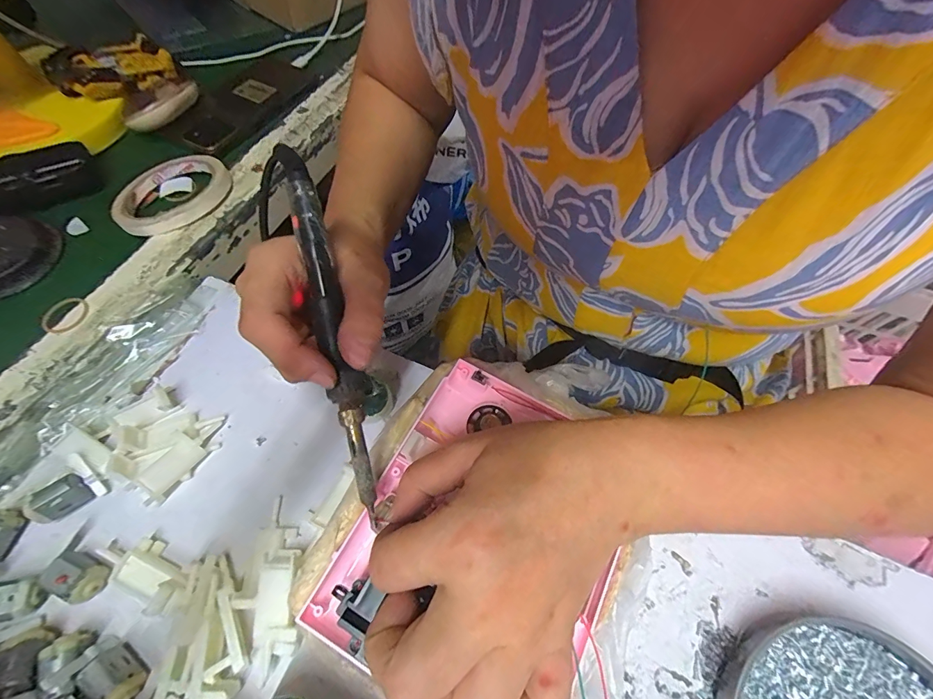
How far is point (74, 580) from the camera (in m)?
0.21
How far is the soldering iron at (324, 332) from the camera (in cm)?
20.2
